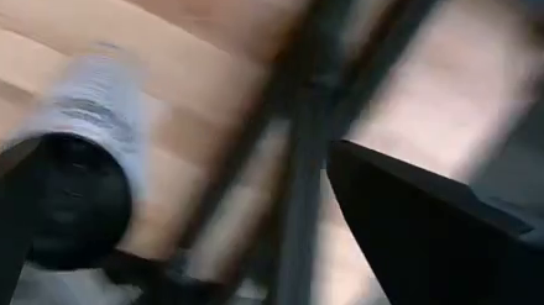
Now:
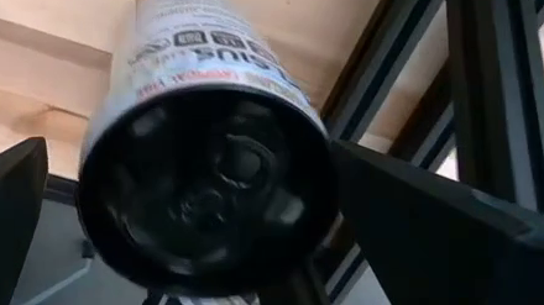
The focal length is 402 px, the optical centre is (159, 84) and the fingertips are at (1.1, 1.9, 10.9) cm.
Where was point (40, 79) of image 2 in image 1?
out of view
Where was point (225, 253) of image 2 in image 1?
[72, 243]
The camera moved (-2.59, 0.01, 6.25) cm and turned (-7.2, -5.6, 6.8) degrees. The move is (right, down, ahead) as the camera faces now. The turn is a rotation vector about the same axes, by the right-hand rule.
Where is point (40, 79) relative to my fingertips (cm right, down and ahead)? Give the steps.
Match in image 1: out of view, so can't triangulate
Depth by eye ≈ 24.2 cm
Right of the camera = (x − centre x) × depth ÷ focal length = (40 − 159) × 24.2 ÷ 402 = -7.2 cm
Down from the camera = (y − centre y) × depth ÷ focal length = (79 − 84) × 24.2 ÷ 402 = -0.3 cm
Offset = (right, down, depth) − fingertips = (-7.2, -0.3, 24.2) − (1.1, 1.9, 10.9) = (-8.3, -2.2, 13.3) cm
Between the fingers? no
